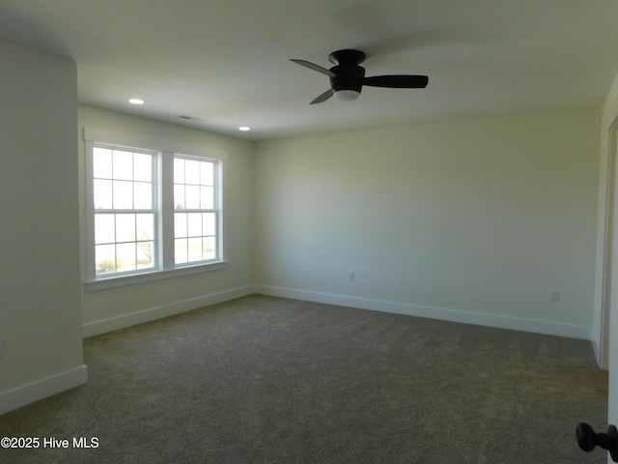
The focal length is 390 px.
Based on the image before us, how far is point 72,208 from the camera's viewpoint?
10.1ft

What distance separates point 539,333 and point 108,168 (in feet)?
17.2

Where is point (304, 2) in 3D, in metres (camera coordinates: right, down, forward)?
(-0.02, -1.24, 2.12)

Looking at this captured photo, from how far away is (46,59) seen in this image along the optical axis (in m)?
2.88

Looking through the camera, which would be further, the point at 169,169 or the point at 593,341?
the point at 169,169

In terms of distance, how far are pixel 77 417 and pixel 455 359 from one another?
312 cm

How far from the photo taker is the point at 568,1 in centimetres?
205

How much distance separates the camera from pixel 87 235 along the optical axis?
4211 mm

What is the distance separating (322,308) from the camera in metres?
5.57

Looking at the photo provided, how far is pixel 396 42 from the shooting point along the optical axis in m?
2.60

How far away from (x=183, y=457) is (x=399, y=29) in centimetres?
282

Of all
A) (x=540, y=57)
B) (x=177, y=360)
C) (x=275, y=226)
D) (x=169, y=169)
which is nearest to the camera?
(x=540, y=57)

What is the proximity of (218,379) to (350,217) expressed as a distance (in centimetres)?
314

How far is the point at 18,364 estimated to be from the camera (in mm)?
2797

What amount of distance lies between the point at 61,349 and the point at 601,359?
14.9ft

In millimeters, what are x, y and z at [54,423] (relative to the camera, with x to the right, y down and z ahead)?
(-1658, 1249, 2564)

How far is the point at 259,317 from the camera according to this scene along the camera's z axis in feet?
16.6

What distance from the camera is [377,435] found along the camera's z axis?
2455 millimetres

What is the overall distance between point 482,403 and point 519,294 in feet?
7.15

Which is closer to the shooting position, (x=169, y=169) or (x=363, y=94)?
(x=363, y=94)

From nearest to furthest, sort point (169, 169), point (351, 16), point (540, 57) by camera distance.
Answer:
point (351, 16) → point (540, 57) → point (169, 169)

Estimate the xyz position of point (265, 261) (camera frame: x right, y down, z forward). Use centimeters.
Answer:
(-73, 49, 650)

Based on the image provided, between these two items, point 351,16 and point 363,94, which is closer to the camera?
point 351,16
